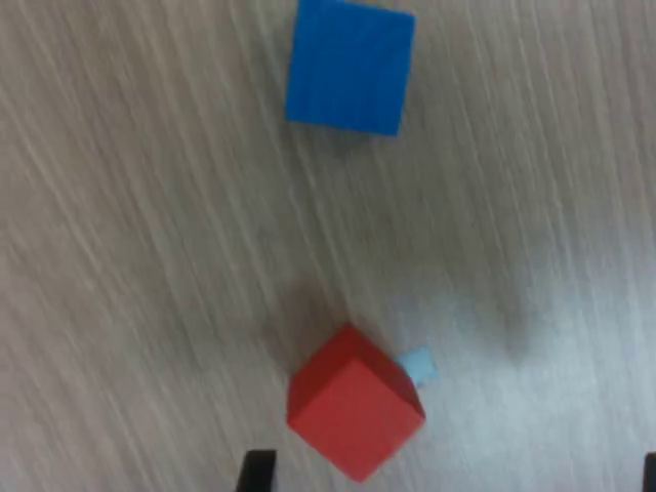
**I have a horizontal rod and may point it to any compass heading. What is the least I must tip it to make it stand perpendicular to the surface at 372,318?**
around 90°

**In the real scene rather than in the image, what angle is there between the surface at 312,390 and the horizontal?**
around 90°

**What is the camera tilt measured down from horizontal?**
around 75°

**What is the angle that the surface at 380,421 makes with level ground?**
around 4°

